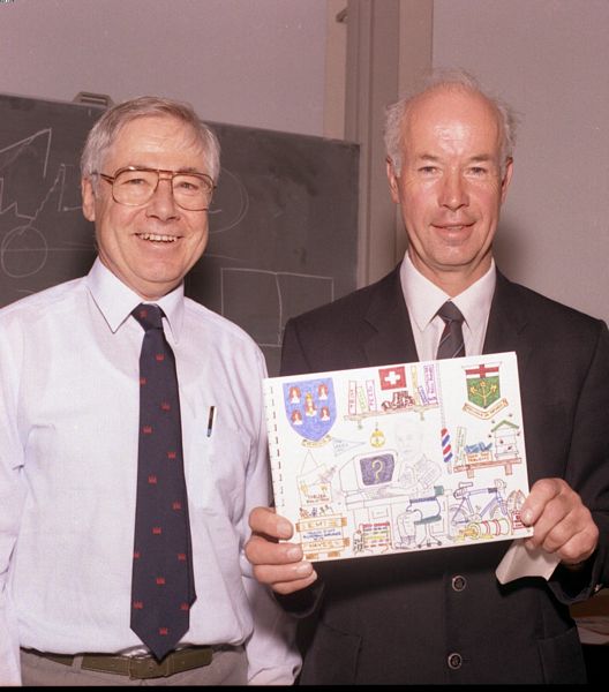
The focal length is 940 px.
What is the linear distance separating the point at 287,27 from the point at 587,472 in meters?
3.64

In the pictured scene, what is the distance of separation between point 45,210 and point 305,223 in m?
1.11

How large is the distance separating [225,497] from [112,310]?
21.2 inches

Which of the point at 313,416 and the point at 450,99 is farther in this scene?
the point at 450,99

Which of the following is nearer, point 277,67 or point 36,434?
point 36,434

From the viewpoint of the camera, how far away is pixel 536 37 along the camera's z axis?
4.26 metres

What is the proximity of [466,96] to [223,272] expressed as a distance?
1734 millimetres

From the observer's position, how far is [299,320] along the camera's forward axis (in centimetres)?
242

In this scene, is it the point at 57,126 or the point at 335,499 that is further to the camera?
the point at 57,126

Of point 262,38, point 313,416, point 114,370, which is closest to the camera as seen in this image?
point 313,416

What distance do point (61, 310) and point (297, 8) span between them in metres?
3.42

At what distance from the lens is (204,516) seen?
88.0 inches

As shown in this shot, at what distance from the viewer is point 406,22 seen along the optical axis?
4.48m

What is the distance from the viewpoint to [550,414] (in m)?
2.20

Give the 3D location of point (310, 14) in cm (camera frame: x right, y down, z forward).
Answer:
(4, -183, 516)

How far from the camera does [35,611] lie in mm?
2062

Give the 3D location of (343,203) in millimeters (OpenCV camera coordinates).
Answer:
(174, -642, 4219)

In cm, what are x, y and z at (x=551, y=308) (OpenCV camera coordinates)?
(62, -9, 235)

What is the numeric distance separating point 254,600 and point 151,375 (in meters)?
0.66

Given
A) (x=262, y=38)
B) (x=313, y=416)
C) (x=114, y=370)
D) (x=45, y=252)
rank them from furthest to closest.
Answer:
1. (x=262, y=38)
2. (x=45, y=252)
3. (x=114, y=370)
4. (x=313, y=416)

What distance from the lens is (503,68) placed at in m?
4.29

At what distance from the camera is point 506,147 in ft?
7.99

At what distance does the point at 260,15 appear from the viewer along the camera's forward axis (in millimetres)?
5008
